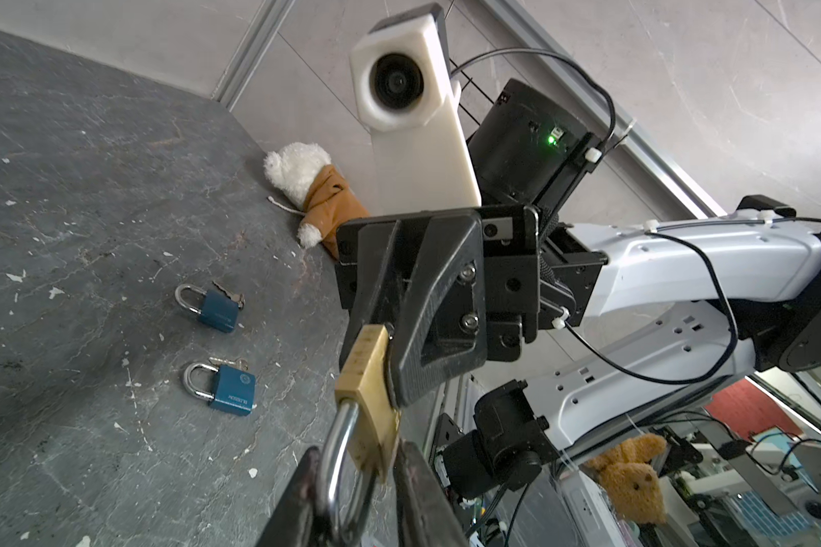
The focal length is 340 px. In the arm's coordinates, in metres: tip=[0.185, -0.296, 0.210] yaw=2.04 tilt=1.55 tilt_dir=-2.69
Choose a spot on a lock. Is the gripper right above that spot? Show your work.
Lock: at (232, 399)
Going straight down, the gripper lands at: (359, 473)
Gap right in the image ≈ 0.001 m
Gap up in the image ≈ 0.155 m
Image right, in the arm's axes = (cos(yaw), sin(yaw)) = (cos(2.04), sin(2.04)) = (-0.452, 0.892)
Image up, in the arm's axes = (-sin(yaw), cos(yaw)) = (-0.892, -0.452)
Move = gap right * image right + gap up * image up = 0.001 * (-0.452, 0.892) + 0.155 * (-0.892, -0.452) = (-0.139, -0.069) m
Target = tip + move = (0.185, -0.296) + (-0.139, -0.069) = (0.046, -0.365) m
Length of the move = sqrt((-0.139)^2 + (-0.069)^2) = 0.155 m
Lined up (within 0.02 m)? 0.155 >= 0.02, so no
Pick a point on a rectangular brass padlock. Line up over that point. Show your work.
Rectangular brass padlock: at (361, 386)
Going straight down, the gripper lands at: (359, 473)
Gap right in the image ≈ -0.013 m
Gap up in the image ≈ 0.008 m
Image right, in the arm's axes = (cos(yaw), sin(yaw)) = (cos(2.04), sin(2.04)) = (-0.452, 0.892)
Image up, in the arm's axes = (-sin(yaw), cos(yaw)) = (-0.892, -0.452)
Move = gap right * image right + gap up * image up = -0.013 * (-0.452, 0.892) + 0.008 * (-0.892, -0.452) = (-0.001, -0.015) m
Target = tip + move = (0.185, -0.296) + (-0.001, -0.015) = (0.184, -0.311) m
Length of the move = sqrt((-0.001)^2 + (-0.015)^2) = 0.015 m
Lined up already (within 0.02 m)? 0.015 < 0.02, so yes
